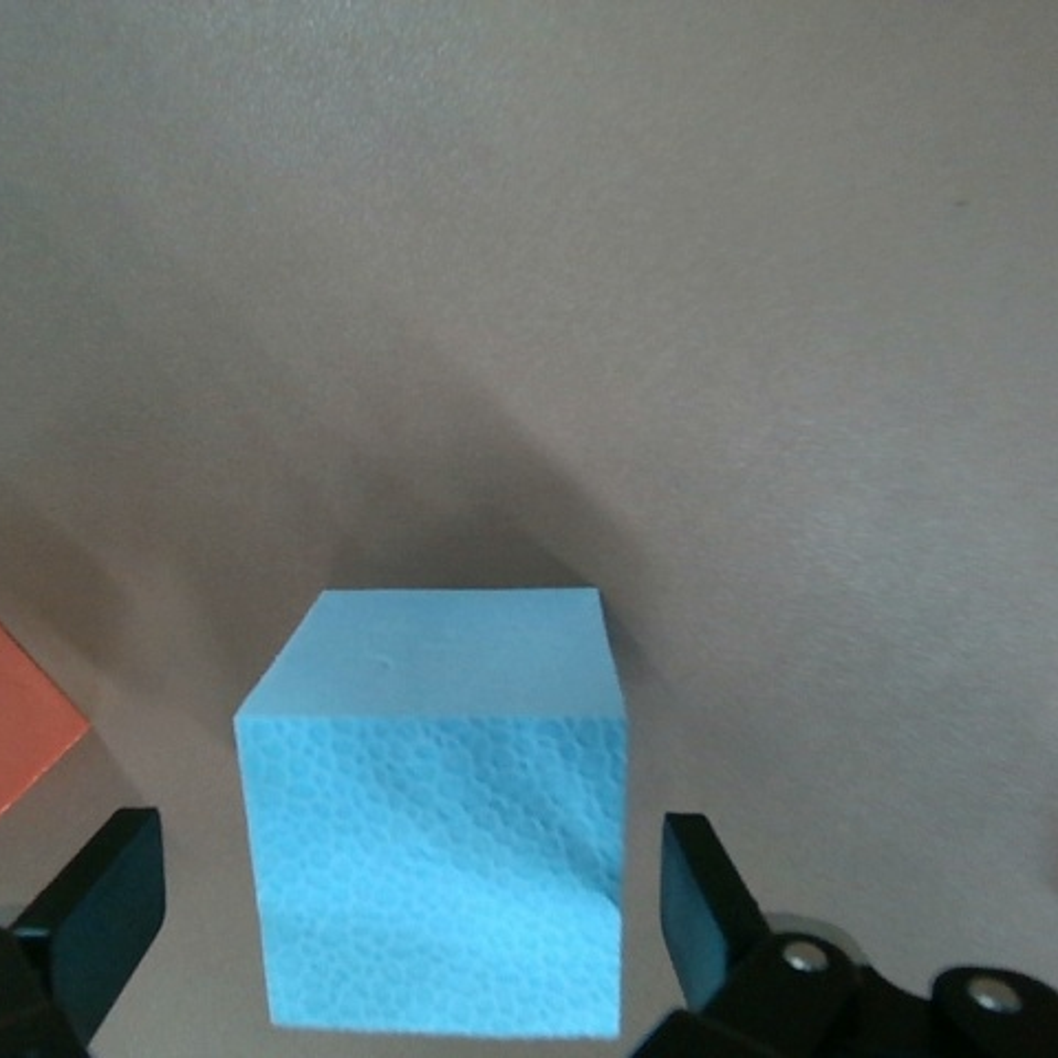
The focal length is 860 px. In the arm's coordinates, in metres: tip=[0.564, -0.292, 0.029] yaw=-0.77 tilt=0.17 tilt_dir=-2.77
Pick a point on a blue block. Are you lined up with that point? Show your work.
Blue block: at (437, 805)
Going straight down, the gripper lands at: (411, 861)
Error right in the image ~ 0.009 m
Error up in the image ~ 0.028 m
Image right, in the arm's axes = (cos(yaw), sin(yaw)) = (cos(-0.77), sin(-0.77)) = (0.718, -0.696)
Image up, in the arm's axes = (-sin(yaw), cos(yaw)) = (0.696, 0.718)
Move = error right * image right + error up * image up = 0.009 * (0.718, -0.696) + 0.028 * (0.696, 0.718) = (0.026, 0.014) m
Target = tip + move = (0.564, -0.292) + (0.026, 0.014) = (0.590, -0.278) m
Length of the move = sqrt(0.026**2 + 0.014**2) = 0.030 m
Lined up (within 0.02 m)? 0.030 >= 0.02, so no
